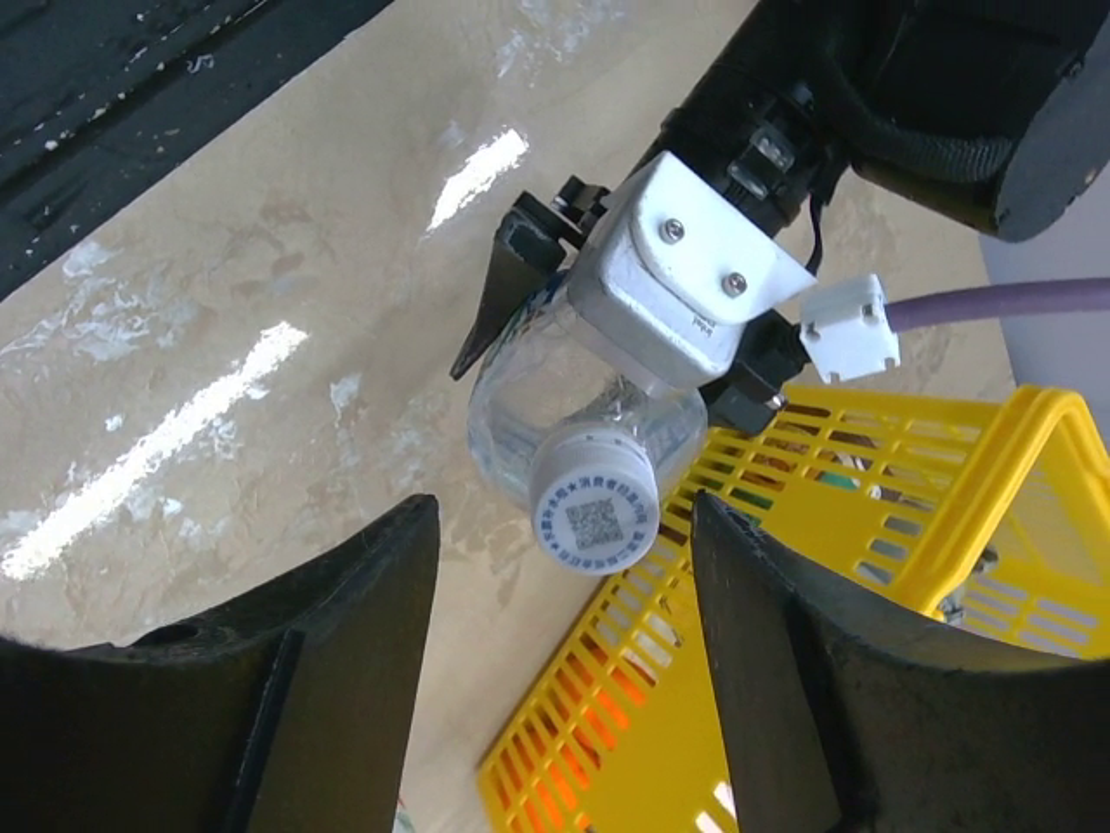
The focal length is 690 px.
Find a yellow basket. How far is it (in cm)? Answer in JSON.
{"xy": [965, 511], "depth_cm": 33.9}
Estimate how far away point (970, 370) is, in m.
0.729
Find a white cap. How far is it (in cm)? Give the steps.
Pixel: (592, 493)
Edge pixels: (594, 427), (594, 573)
Span in pixels = 573 - 427 = 146 px
Real span ~ 3.5 cm
Depth = focal length * real span / span in pixels = 690 * 3.5 / 146 = 16.5 cm
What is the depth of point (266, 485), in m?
0.393
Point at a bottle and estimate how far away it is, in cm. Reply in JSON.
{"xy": [564, 434], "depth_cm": 16.6}
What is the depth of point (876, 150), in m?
0.197
